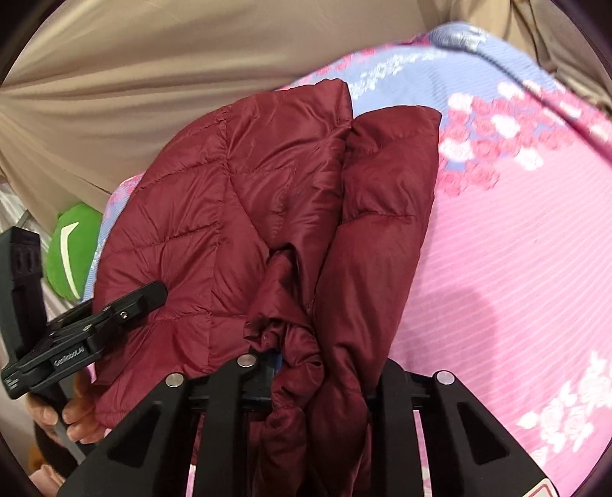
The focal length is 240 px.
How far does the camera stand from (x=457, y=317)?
0.417ft

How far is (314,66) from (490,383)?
1.754ft

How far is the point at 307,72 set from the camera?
36.5 cm

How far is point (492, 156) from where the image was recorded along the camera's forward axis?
16.7 cm

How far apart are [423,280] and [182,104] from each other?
53.3 cm

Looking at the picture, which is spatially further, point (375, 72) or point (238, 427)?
point (375, 72)

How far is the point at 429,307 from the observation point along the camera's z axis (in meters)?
0.14

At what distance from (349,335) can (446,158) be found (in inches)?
8.29

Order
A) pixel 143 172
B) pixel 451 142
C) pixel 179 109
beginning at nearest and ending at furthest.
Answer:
pixel 451 142
pixel 179 109
pixel 143 172

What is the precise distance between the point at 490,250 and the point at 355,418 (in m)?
0.15

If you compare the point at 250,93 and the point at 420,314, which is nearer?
the point at 420,314

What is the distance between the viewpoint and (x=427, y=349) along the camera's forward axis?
0.13 meters

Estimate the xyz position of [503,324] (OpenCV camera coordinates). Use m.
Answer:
(0.128, 0.043, 0.108)

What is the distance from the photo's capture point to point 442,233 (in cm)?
15.9

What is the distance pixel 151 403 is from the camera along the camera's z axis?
0.162 ft

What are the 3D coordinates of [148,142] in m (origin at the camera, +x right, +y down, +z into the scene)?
(-0.386, -0.284, 0.427)

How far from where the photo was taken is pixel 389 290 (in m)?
0.08
